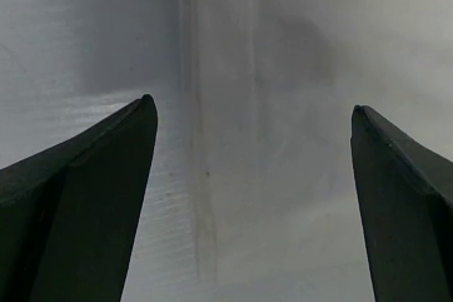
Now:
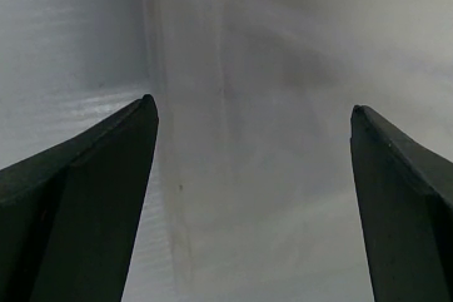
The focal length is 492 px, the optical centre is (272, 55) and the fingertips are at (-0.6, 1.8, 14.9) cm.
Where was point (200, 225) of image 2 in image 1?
[226, 213]
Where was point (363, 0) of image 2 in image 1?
out of view
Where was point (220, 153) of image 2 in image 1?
[249, 141]
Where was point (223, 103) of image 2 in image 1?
[253, 90]
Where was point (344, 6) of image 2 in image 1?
out of view
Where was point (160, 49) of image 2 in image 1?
[193, 35]
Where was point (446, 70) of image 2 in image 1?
out of view
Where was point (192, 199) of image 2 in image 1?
[218, 187]
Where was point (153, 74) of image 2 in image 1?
[184, 60]
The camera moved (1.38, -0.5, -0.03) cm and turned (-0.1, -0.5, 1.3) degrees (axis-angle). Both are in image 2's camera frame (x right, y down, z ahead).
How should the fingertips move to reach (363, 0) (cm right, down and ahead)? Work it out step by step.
In image 1: out of view, so can't triangulate
Depth by eye ≈ 19.5 cm
Right of the camera = (x − centre x) × depth ÷ focal length = (363 − 272) × 19.5 ÷ 492 = 3.6 cm
Down from the camera = (y − centre y) × depth ÷ focal length = (0 − 55) × 19.5 ÷ 492 = -2.2 cm
Offset = (right, down, depth) − fingertips = (3.6, -2.2, 19.5) − (-0.6, 1.8, 14.9) = (4.2, -4.0, 4.6) cm
Would the fingertips close on that exact spot? no
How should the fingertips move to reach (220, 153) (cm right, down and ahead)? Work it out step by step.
In image 1: (249, 141)
Lens distortion: small
With the camera's turn undone = (249, 141) rotated by (0.1, 0.5, -1.3) degrees = (255, 141)
Disparity in x = 255 − 220 = 35 px
Pixels from centre = 255 − 272 = -17 px
Depth = (focal length × move right − pixels from centre × move ahead) ÷ disparity = (492 × 1.38 − (-17) × (-0.03)) ÷ 35 = (678.96 − 0.51) ÷ 35 = 678.45 ÷ 35 = 19.4 cm
Right of the camera = (x − centre x) × depth ÷ focal length = (220 − 272) × 19.4 ÷ 492 = -2.1 cm
Down from the camera = (y − centre y) × depth ÷ focal length = (153 − 55) × 19.4 ÷ 492 = 3.9 cm
Offset = (right, down, depth) − fingertips = (-2.1, 3.9, 19.4) − (-0.6, 1.8, 14.9) = (-1.5, 2.1, 4.5) cm
Would the fingertips close on that exact spot? no
